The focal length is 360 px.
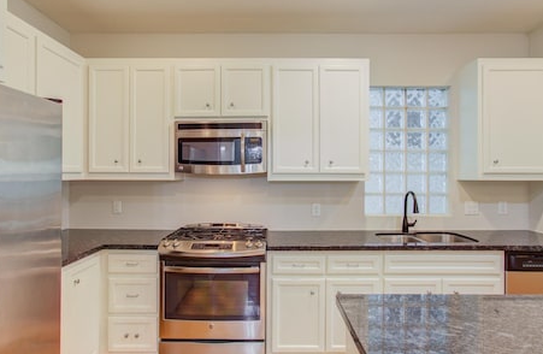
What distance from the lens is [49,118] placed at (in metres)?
1.51

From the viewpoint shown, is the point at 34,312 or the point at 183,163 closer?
the point at 34,312

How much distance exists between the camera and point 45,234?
4.88 ft

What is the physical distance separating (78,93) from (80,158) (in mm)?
491

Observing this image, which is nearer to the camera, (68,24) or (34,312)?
(34,312)

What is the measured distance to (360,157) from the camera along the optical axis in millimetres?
2791

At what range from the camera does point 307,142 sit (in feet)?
9.10

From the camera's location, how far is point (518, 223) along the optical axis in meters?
3.20

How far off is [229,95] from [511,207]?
8.62ft

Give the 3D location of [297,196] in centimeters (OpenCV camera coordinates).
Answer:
(23, 17, 312)

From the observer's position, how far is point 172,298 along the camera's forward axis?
8.02 ft

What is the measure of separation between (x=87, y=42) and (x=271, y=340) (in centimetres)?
291

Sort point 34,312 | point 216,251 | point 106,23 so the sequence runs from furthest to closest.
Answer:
point 106,23 → point 216,251 → point 34,312

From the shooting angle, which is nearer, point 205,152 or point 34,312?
point 34,312

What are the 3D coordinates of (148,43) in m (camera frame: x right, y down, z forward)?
(-1.09, -1.18, 3.08)

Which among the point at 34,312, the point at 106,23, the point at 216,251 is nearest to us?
the point at 34,312

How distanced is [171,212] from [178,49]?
143 cm

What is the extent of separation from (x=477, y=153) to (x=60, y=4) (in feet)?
11.0

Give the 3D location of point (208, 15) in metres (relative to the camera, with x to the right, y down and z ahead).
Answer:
(-0.49, -1.26, 2.70)

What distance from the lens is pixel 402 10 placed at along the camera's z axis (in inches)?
105

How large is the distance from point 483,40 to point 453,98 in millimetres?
584

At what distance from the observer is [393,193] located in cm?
328

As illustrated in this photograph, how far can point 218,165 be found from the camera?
2719 millimetres
